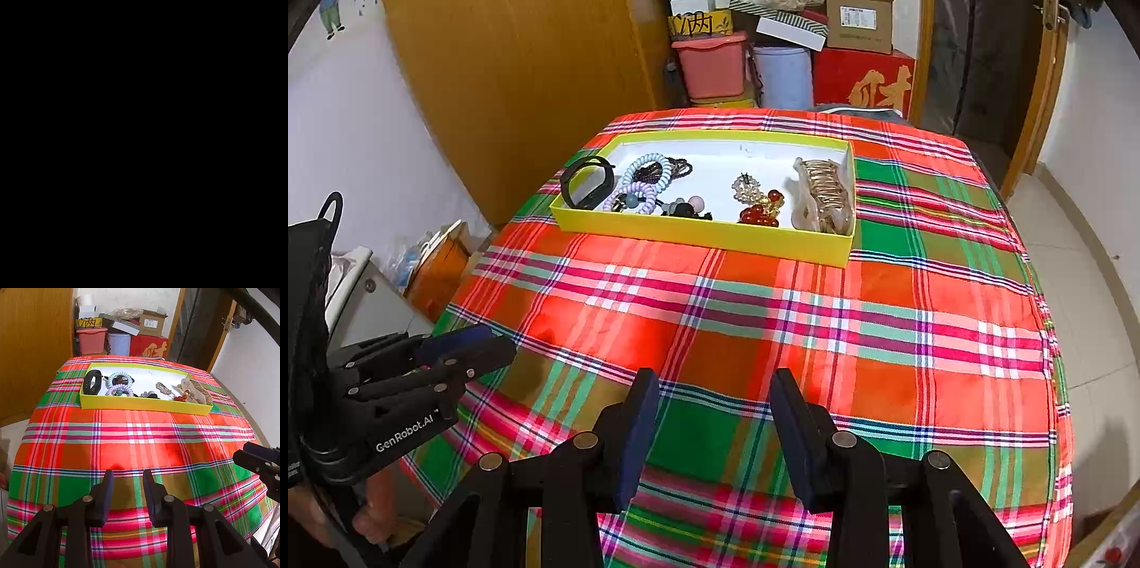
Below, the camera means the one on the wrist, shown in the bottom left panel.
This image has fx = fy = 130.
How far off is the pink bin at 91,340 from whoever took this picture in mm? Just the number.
742
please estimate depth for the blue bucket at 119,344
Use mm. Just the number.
886
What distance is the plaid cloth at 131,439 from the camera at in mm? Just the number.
207
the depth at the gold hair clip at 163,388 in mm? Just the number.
310
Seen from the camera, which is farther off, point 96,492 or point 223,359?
point 223,359
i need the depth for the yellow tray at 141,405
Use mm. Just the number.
242
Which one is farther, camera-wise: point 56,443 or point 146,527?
point 56,443
